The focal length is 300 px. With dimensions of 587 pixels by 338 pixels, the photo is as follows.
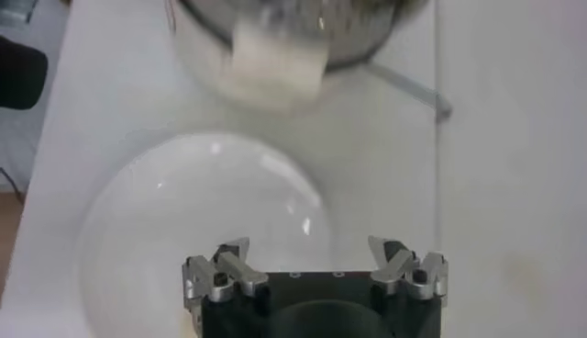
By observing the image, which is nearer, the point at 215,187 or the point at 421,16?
the point at 215,187

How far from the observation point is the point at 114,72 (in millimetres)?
399

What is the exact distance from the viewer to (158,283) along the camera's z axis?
378 mm

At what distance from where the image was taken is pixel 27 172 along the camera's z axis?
796mm

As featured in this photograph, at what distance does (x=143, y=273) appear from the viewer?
1.227 ft

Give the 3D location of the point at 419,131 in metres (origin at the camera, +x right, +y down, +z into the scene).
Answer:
(0.222, -0.077, 0.540)

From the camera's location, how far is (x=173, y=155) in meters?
0.390

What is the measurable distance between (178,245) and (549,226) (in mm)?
652

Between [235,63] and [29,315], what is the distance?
1.189ft

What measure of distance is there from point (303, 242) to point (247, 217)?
9.0 centimetres

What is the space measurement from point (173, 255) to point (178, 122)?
0.583ft

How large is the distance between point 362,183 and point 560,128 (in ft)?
1.580

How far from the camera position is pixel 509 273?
514 millimetres

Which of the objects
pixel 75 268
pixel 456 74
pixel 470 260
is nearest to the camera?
pixel 75 268

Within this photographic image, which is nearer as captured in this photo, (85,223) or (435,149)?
(85,223)

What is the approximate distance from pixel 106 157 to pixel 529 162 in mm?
715

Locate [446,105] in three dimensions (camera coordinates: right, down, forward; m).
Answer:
(0.277, -0.128, 0.553)

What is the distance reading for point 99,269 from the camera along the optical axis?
1.162 ft

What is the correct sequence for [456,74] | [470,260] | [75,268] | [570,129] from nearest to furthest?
[75,268] < [470,260] < [456,74] < [570,129]

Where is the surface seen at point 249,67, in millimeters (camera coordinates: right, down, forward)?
(-39, -90, 255)

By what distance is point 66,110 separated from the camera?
376mm

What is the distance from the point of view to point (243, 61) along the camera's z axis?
0.253 meters
